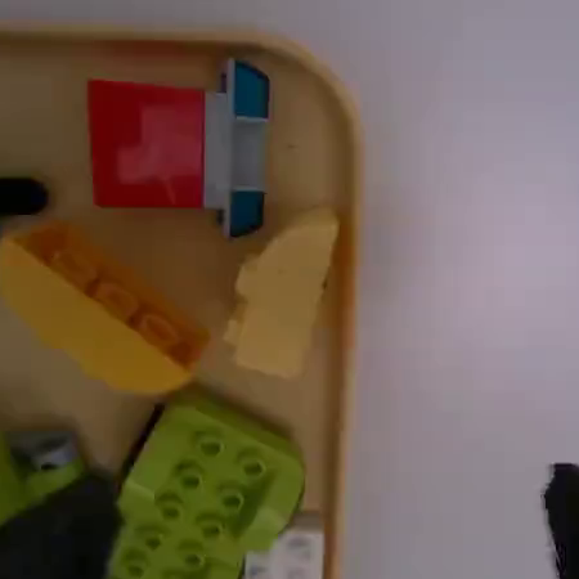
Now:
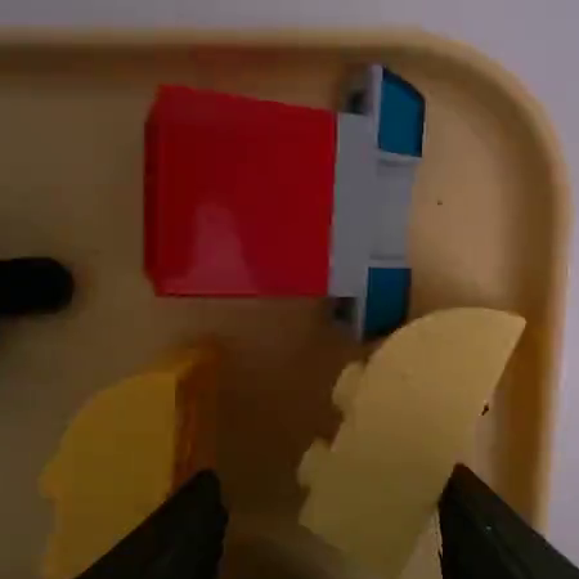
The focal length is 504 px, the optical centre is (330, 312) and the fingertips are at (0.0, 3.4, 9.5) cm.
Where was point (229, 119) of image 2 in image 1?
[134, 97]
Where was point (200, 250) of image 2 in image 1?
[123, 178]
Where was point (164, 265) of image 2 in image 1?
[101, 189]
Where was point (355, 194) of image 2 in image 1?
[219, 145]
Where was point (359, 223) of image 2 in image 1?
[223, 162]
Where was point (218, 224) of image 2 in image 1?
[133, 162]
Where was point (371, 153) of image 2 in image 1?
[229, 118]
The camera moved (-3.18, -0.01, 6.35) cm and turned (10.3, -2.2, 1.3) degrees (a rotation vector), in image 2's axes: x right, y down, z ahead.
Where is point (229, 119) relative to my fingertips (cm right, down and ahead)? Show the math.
In image 1: (134, 97)
Lens distortion: small
Without the rotation = (134, 97) rotated by (-10.3, 2.2, -1.3) degrees = (163, 203)
Shift in y = 203 - 119 = 84 px
Pixels from centre = 203 - 312 = -109 px
Depth = (focal length × move down - pixels from centre × move ahead) / shift = (504 × (-0.01) - (-109) × 6.35) / 84 = (-5.04 - (-692.15)) / 84 = 687.11 / 84 = 8.2 cm
Right of the camera = (x - centre x) × depth / focal length = (229 - 330) × 8.2 / 504 = -1.6 cm
Down from the camera = (y - centre y) × depth / focal length = (119 - 312) × 8.2 / 504 = -3.1 cm
Offset = (right, down, depth) - fingertips = (-1.6, -3.1, 8.2) - (0.0, 3.4, 9.5) = (-1.6, -6.5, -1.3) cm
If I closed now, would that point be between the fingertips? no
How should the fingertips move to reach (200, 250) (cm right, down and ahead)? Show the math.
In image 1: (123, 178)
Lens distortion: small
Without the rotation = (123, 178) rotated by (-10.3, 2.2, -1.3) degrees = (149, 277)
Shift in x = 149 - 200 = -51 px
Pixels from centre = 149 - 330 = -181 px
Depth = (focal length × move right - pixels from centre × move ahead) / shift = (504 × (-3.18) - (-181) × 6.35) / (-51) = (-1602.72 - (-1149.35)) / (-51) = -453.37 / (-51) = 8.9 cm
Right of the camera = (x - centre x) × depth / focal length = (200 - 330) × 8.9 / 504 = -2.3 cm
Down from the camera = (y - centre y) × depth / focal length = (250 - 312) × 8.9 / 504 = -1.1 cm
Offset = (right, down, depth) - fingertips = (-2.3, -1.1, 8.9) - (0.0, 3.4, 9.5) = (-2.3, -4.5, -0.6) cm
If I closed now, would that point be between the fingertips? no
